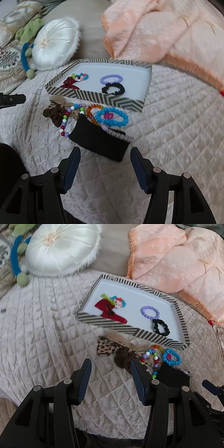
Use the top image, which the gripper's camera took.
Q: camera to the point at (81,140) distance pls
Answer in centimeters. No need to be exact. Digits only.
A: 17
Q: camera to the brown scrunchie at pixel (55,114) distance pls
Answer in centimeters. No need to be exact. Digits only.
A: 21
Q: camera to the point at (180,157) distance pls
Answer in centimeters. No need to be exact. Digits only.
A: 16
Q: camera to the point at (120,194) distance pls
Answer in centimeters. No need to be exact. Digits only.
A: 13
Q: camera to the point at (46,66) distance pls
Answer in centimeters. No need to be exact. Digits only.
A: 50
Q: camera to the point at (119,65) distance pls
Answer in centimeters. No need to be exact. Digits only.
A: 41
